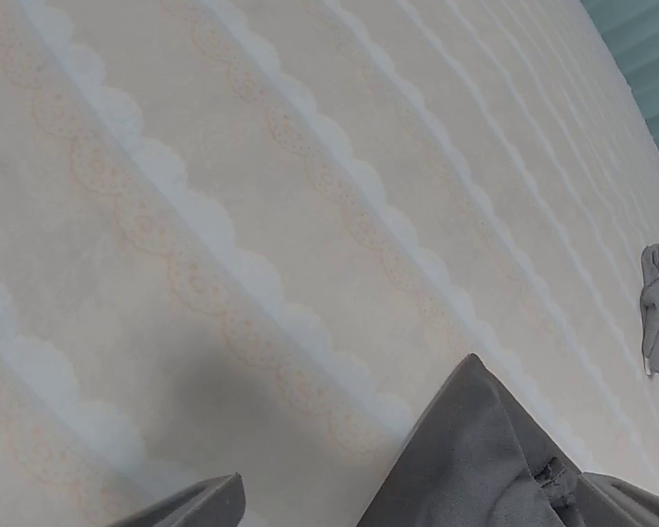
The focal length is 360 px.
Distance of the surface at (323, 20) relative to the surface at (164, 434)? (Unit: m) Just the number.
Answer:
0.223
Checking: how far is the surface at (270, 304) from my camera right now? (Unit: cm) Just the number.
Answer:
14.5
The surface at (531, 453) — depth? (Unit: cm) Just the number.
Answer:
17.9
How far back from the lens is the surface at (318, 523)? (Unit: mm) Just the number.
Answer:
126
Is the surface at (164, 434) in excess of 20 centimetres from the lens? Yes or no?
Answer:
no
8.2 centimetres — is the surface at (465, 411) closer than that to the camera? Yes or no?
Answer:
no
